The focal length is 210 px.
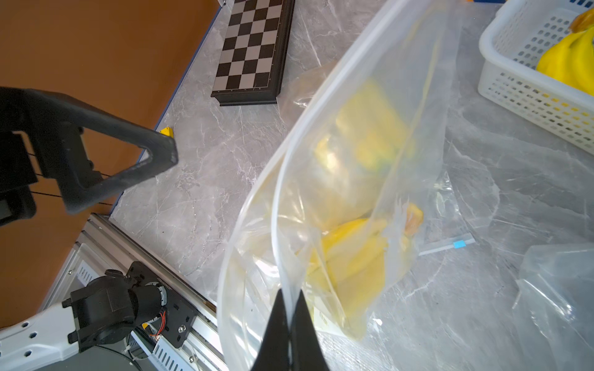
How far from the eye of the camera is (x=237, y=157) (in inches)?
18.79

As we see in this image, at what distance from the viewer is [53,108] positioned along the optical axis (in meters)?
0.117

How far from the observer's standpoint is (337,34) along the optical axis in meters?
0.485

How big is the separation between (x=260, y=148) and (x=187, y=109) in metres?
0.259

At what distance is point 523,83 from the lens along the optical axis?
279mm

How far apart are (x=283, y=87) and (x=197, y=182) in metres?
0.289

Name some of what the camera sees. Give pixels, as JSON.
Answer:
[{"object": "bag", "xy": [353, 155]}, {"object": "banana", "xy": [349, 256]}]

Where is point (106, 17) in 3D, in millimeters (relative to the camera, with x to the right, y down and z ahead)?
(-406, -338, 459)

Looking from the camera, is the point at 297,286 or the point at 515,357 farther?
the point at 515,357

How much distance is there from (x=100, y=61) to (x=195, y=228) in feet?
1.363

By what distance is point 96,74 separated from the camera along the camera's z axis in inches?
18.58

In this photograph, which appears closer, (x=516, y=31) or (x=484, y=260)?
(x=484, y=260)

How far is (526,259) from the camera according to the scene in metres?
0.284

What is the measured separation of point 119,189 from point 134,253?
47.0 cm

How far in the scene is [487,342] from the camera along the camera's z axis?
0.933ft

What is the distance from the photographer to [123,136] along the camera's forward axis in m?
0.122

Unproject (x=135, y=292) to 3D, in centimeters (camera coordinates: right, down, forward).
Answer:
(-28.9, 19.4, 38.6)

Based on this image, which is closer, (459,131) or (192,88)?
(459,131)
